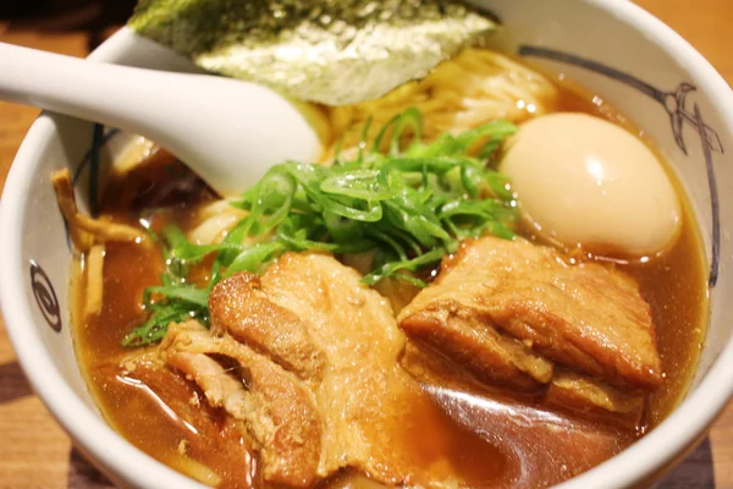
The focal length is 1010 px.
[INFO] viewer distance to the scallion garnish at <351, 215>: 26.3 centimetres
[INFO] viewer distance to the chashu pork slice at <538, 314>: 23.8 centimetres
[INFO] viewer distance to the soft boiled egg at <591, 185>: 28.2 centimetres
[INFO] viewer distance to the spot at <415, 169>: 28.4 centimetres
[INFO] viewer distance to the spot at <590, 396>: 24.0 centimetres
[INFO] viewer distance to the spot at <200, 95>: 28.4 centimetres
